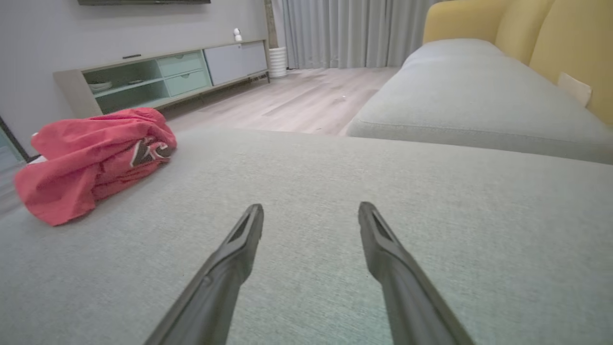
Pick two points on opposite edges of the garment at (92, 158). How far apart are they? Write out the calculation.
Actual size ≈ 11.0 cm
Endpoints: (68, 119), (114, 194)
Size in the image = √((114 − 68)² + (194 − 119)²) = 88 px
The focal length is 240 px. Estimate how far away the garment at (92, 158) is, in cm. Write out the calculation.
Depth = focal length × actual size ÷ size in the image = 240 × 11.0 ÷ 88 = 30.0 cm
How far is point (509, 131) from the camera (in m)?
0.460
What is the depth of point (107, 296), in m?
0.192
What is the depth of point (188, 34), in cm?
237.0
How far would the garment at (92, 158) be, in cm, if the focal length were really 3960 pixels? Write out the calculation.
Depth = focal length × actual size ÷ size in the image = 3960 × 11.0 ÷ 88 = 495.0 cm
